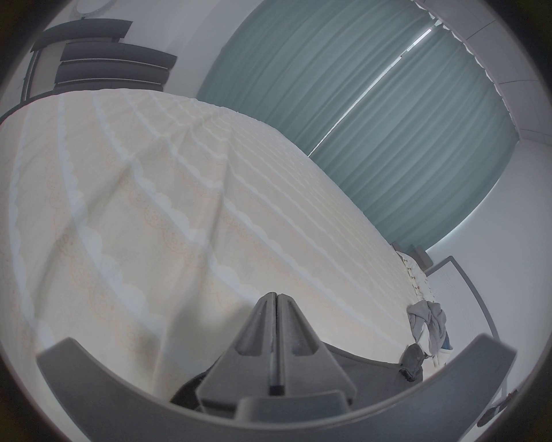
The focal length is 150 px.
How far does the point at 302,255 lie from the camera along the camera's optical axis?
0.739 ft

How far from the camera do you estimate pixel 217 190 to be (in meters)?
0.187

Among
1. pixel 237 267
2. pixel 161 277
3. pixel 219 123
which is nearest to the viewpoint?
pixel 161 277

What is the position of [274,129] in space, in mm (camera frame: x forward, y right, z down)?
(980, 1, -660)

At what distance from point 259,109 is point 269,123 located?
18.8 cm

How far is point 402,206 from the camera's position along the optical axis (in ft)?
4.025

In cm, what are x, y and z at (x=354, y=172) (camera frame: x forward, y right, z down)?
(126.5, 74.7, -45.9)

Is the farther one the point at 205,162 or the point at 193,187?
the point at 205,162

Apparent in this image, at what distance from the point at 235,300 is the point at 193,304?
38 millimetres

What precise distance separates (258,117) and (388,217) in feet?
5.571

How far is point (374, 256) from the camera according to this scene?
50.3 centimetres

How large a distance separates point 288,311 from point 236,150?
0.342 meters

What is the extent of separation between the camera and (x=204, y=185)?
18.7cm

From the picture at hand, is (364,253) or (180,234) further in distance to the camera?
(364,253)

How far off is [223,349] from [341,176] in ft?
4.927

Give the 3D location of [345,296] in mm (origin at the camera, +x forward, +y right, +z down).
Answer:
(226, 122, 130)

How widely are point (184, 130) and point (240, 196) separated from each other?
0.605 feet

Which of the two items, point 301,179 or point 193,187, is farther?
point 301,179

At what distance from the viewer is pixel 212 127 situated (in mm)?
332

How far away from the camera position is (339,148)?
1216mm

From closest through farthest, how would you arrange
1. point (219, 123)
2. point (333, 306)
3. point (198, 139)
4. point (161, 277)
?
point (161, 277) < point (333, 306) < point (198, 139) < point (219, 123)

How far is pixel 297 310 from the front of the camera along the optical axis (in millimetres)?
74

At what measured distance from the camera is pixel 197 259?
0.387 feet
